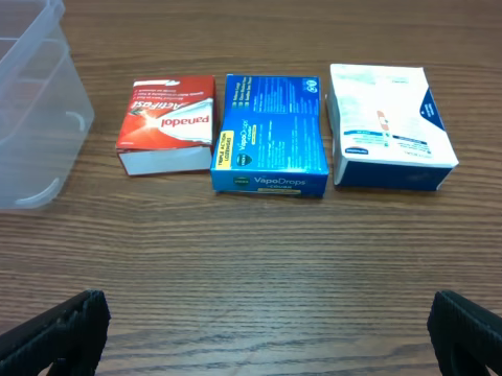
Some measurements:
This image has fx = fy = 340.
Is the red Panadol box at (165,139) neither right of the centre nor in the exact middle of the photo?
Answer:
Yes
Which way, right or left, is the wrong direction to pan the camera to centre the red Panadol box at (165,139)?
Answer:
Right
